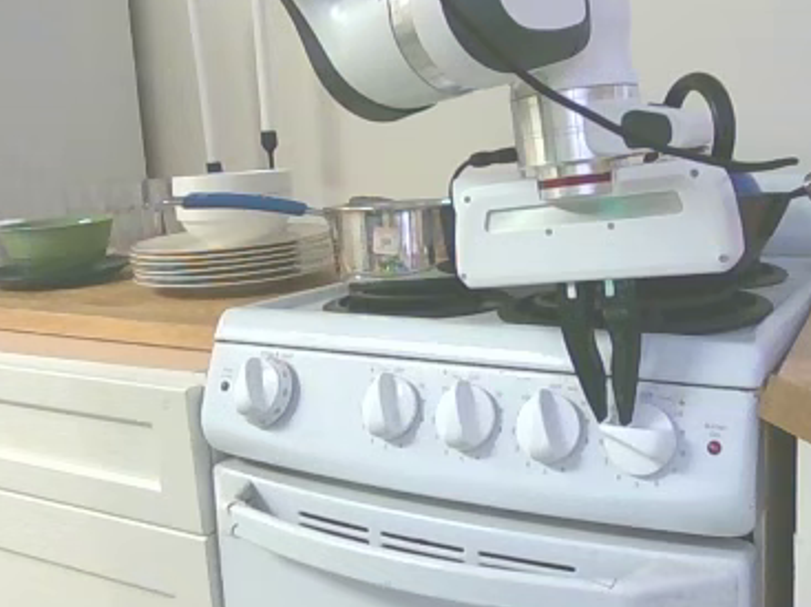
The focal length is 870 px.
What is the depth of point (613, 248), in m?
0.570
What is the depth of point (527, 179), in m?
0.594
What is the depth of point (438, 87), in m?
0.520
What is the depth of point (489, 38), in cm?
47.7
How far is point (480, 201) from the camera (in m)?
0.613
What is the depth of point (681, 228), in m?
0.546
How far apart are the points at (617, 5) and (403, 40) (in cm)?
14.5
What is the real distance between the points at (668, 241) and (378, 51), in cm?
21.4
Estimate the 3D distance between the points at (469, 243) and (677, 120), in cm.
17.5
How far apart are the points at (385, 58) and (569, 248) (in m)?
0.174
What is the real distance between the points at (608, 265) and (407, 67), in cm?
18.2
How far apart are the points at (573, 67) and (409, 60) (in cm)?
10.4
